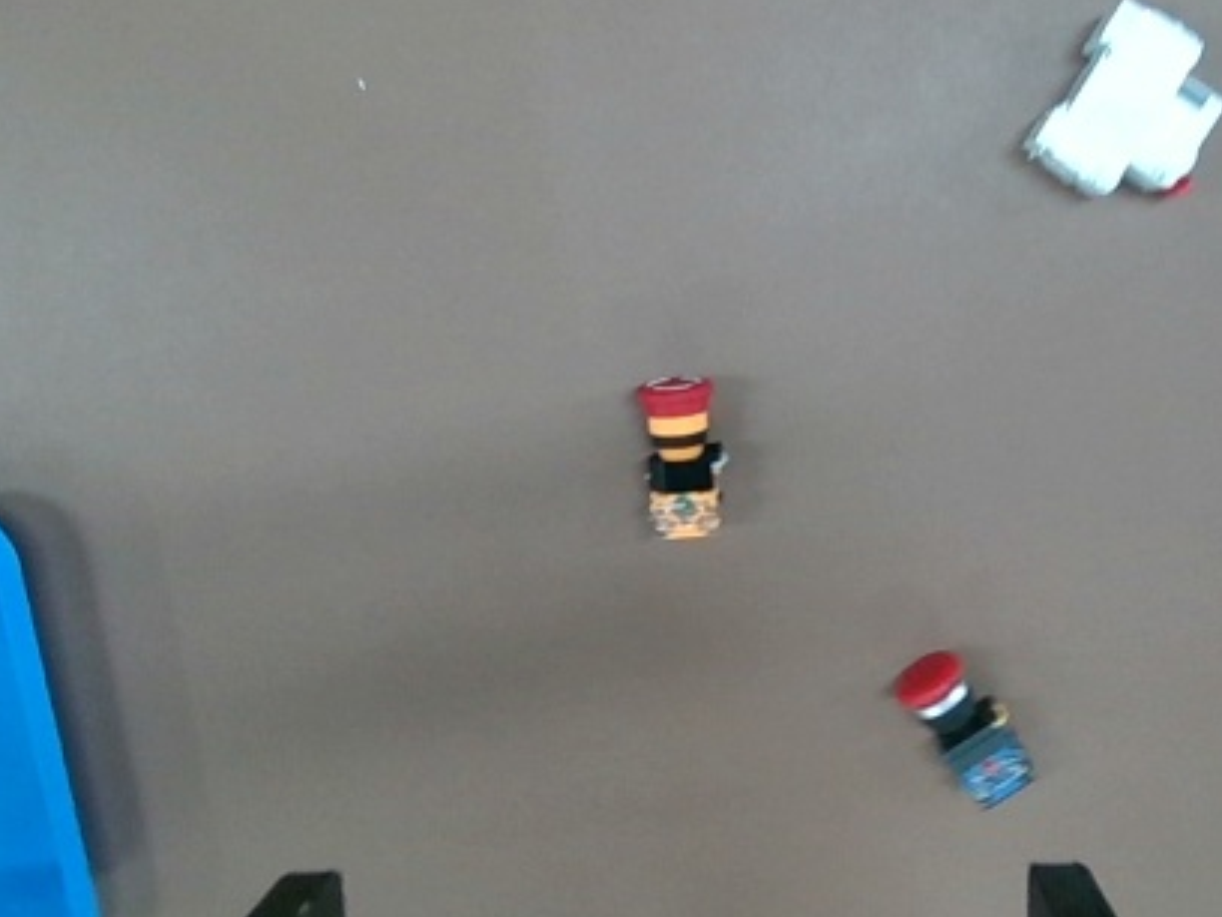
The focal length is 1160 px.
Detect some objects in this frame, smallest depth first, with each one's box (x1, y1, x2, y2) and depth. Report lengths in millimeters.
1. toy figure: [638, 378, 728, 539]; 573 mm
2. toy figure: [896, 650, 1033, 809]; 593 mm

